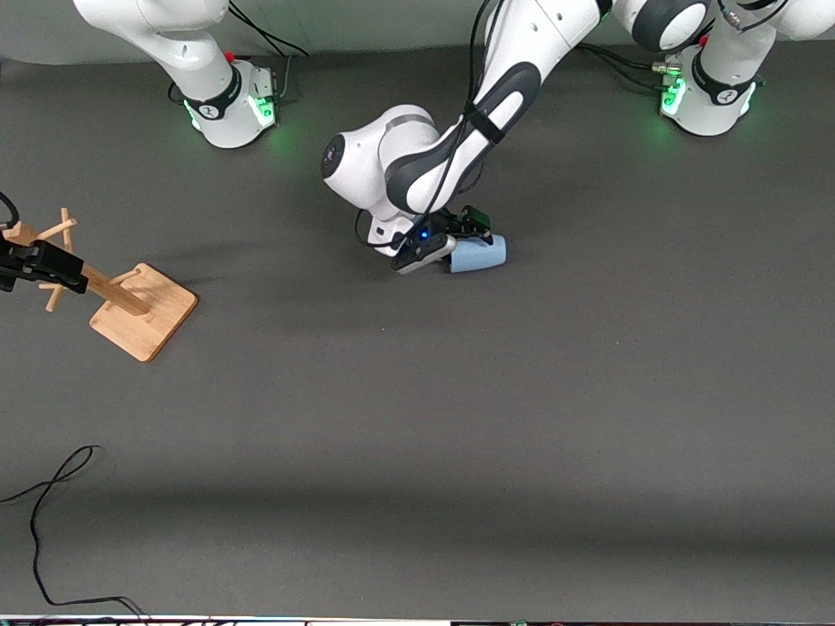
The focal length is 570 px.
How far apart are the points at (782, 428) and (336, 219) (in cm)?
93.1
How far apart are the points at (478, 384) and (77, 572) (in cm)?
75.5
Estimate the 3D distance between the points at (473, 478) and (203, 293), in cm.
64.3
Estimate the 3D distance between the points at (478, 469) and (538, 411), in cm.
14.9
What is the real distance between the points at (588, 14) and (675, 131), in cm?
60.4
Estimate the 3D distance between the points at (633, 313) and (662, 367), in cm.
11.4
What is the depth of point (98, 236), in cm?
120.6
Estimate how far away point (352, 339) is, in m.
1.105
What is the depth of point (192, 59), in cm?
105.4
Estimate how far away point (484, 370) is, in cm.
107.1
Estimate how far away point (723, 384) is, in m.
1.037
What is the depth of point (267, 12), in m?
1.260
